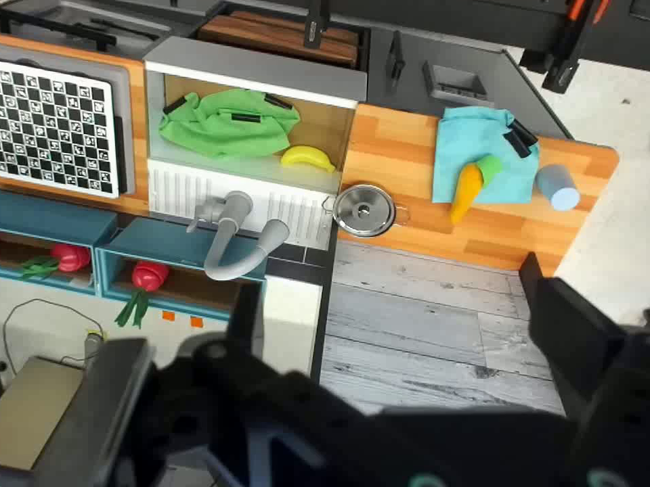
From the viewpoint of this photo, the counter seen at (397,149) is 778 mm away.
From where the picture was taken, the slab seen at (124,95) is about 816 mm away.
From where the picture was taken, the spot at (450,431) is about 92 mm away.
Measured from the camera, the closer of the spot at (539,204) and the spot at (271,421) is the spot at (271,421).
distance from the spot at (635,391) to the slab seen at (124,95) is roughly 864 mm
